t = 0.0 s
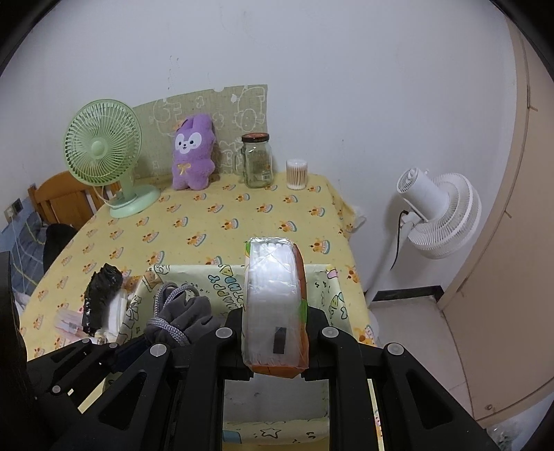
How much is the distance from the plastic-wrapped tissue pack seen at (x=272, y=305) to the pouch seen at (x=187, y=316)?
8.1 cm
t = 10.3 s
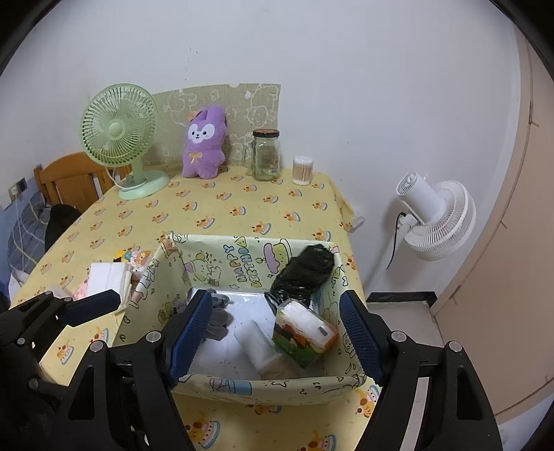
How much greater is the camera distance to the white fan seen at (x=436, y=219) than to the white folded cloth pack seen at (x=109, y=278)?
26.5 cm
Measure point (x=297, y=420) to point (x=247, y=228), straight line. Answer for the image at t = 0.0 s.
34.2 cm
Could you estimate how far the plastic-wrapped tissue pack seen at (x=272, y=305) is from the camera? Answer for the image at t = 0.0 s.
7.5 cm
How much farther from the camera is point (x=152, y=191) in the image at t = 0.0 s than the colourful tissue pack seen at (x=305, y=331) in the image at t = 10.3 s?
37.5 cm
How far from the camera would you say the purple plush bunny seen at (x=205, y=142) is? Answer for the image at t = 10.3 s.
54.1 cm
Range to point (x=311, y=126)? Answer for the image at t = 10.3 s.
58.6 cm
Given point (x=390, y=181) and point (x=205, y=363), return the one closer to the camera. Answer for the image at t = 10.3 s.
Point (x=205, y=363)
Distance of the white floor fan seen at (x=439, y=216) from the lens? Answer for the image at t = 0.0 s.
47.4 cm
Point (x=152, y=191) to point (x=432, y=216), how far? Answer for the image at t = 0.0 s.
81.9 cm
